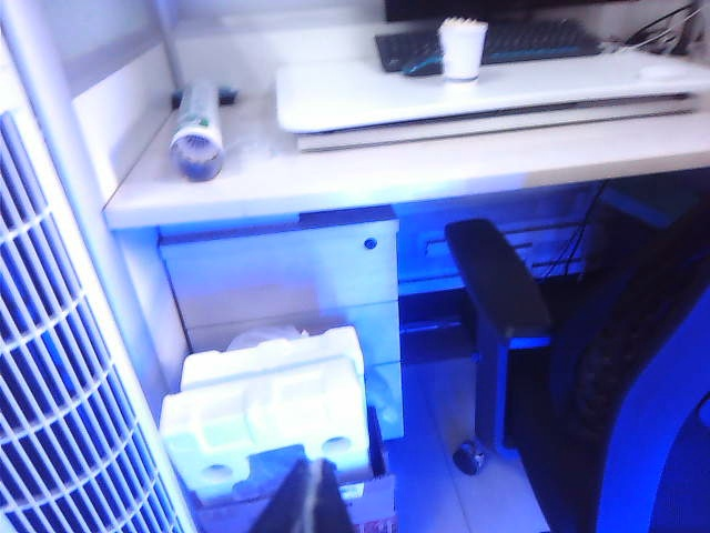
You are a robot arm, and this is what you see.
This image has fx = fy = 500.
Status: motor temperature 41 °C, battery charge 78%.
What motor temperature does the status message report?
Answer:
The motor temperature is 41 °C.
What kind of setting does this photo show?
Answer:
An office workspace
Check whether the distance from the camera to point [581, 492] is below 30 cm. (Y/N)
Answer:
N.
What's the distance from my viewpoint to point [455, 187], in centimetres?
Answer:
68.1 cm.
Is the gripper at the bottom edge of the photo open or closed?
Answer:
Closed, or nearly so
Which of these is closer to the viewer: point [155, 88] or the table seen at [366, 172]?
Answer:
The table seen at [366, 172].
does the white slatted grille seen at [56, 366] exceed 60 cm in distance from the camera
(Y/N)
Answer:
N.
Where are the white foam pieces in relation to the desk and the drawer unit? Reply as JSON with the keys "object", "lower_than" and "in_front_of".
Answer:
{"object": "white foam pieces", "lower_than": "desk", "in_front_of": "drawer unit"}
